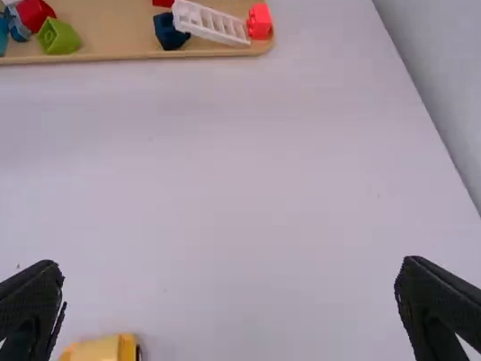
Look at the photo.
left or right from the fingertips to the dark blue block located at (x=171, y=39): Left.
the dark blue block located at (x=171, y=39) approach depth from fingertips: 36.1 cm.
the dark blue block located at (x=171, y=39) above/below tool axis (wrist cam): Up 0.8 cm.
